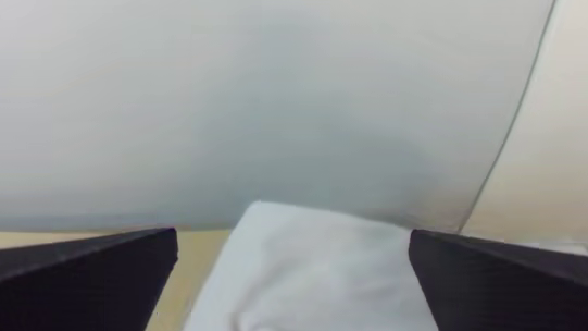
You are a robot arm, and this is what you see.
- Can you tell how far point (509, 260) is from the camera (centimeters)? A rough figure will do.
= 6
- Which is closer to the camera if you compare point (117, 314) and point (228, 99)?
= point (117, 314)
- Need depth of point (316, 167) from the camera. I need it in centimeters. A rough figure will do.
= 49
